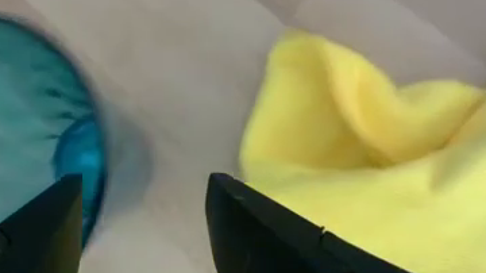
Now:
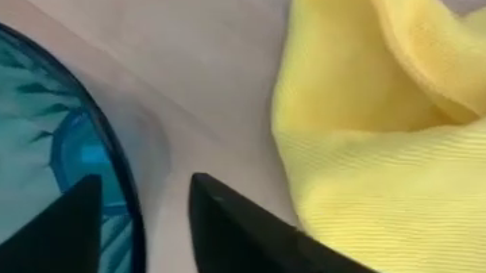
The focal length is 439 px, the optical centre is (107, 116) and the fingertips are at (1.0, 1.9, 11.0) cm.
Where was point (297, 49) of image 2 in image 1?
[267, 96]
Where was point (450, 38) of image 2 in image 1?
[386, 104]
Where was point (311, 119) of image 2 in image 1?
[270, 153]
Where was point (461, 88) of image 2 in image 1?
[386, 142]
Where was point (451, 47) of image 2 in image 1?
[386, 111]
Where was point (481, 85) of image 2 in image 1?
[402, 142]
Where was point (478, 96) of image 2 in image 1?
[399, 150]
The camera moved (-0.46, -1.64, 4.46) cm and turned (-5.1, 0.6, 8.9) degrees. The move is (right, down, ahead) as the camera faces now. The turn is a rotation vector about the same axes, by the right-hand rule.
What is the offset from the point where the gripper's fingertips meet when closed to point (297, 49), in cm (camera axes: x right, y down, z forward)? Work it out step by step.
Match in image 1: (267, 96)
Lens distortion: small
Without the rotation = (267, 96) rotated by (5.1, -0.6, -8.9) degrees = (255, 32)
Disparity in x = 255 - 297 = -42 px
Pixels from centre = 255 - 107 = 148 px
Depth = (focal length · move right - pixels from centre · move ahead) / disparity = (439 · (-0.46) - 148 · 4.46) / (-42) = (-201.94 - 660.08) / (-42) = -862.02 / (-42) = 20.5 cm
Right of the camera = (x - centre x) · depth / focal length = (297 - 107) · 20.5 / 439 = 8.9 cm
Down from the camera = (y - centre y) · depth / focal length = (49 - 116) · 20.5 / 439 = -3.1 cm
From the fingertips = (right, down, depth) - fingertips = (8.9, -3.1, 20.5) - (1.0, 1.9, 11.0) = (7.9, -5.0, 9.5) cm
Would the fingertips close on that exact spot? no
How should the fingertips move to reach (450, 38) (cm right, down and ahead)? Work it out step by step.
Match in image 1: (386, 104)
Lens distortion: small
Without the rotation = (386, 104) rotated by (5.1, -0.6, -8.9) degrees = (374, 22)
Disparity in x = 374 - 450 = -76 px
Pixels from centre = 374 - 107 = 267 px
Depth = (focal length · move right - pixels from centre · move ahead) / disparity = (439 · (-0.46) - 267 · 4.46) / (-76) = (-201.94 - 1190.82) / (-76) = -1392.76 / (-76) = 18.3 cm
Right of the camera ≈ 14.5 cm
Down from the camera ≈ -3.3 cm
From the fingertips = (right, down, depth) - fingertips = (14.5, -3.3, 18.3) - (1.0, 1.9, 11.0) = (13.5, -5.2, 7.3) cm
Would the fingertips close on that exact spot? no
